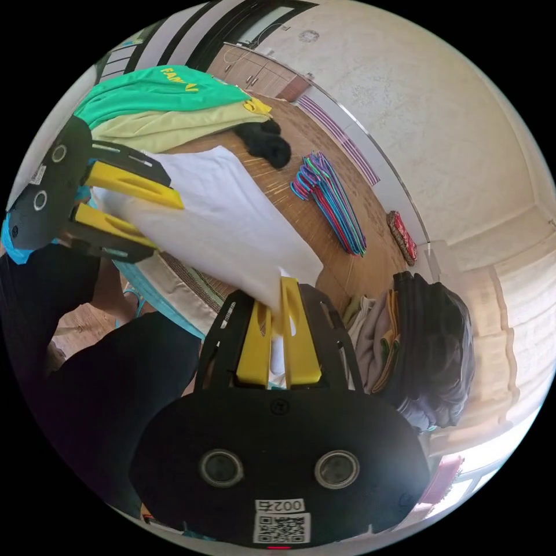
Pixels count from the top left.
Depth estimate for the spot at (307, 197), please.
About 0.546 meters from the camera.

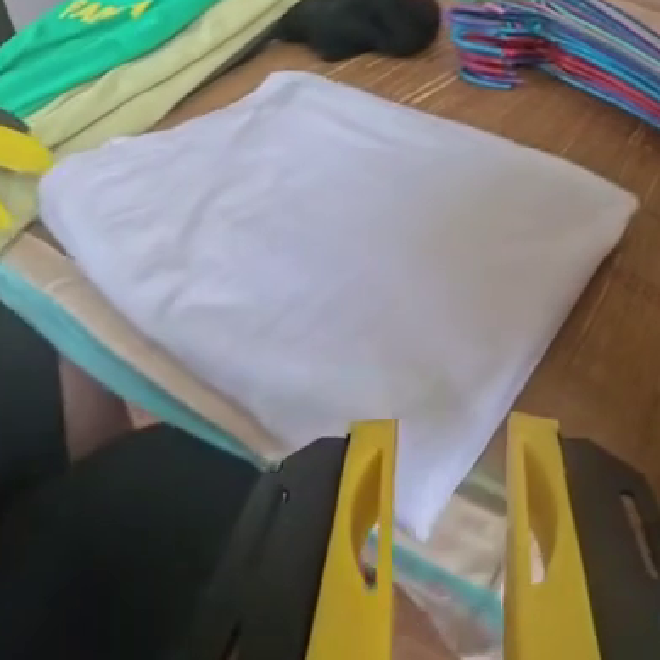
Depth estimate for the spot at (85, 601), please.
About 0.232 meters from the camera.

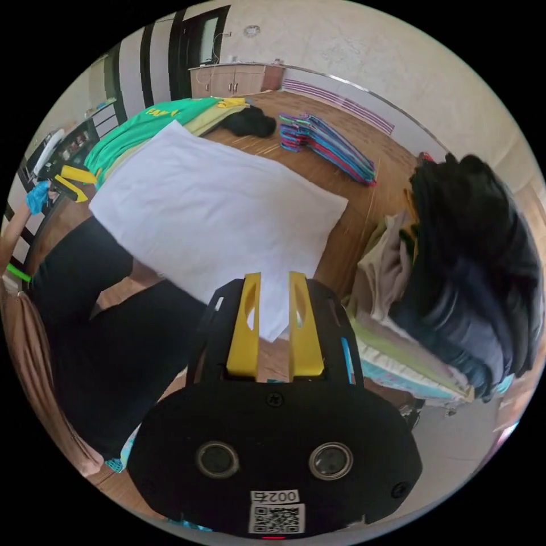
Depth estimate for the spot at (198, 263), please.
About 0.260 meters from the camera.

